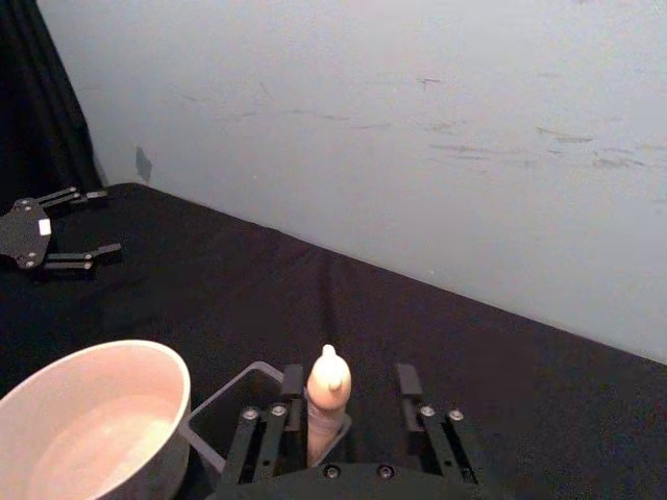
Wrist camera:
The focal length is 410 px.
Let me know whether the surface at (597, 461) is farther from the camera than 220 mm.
Yes.
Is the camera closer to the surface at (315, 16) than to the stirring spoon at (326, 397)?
No.
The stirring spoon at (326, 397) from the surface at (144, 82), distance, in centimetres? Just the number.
68.8
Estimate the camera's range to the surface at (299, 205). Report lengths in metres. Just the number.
0.562
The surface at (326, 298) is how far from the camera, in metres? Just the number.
0.457
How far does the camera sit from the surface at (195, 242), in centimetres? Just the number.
59.4
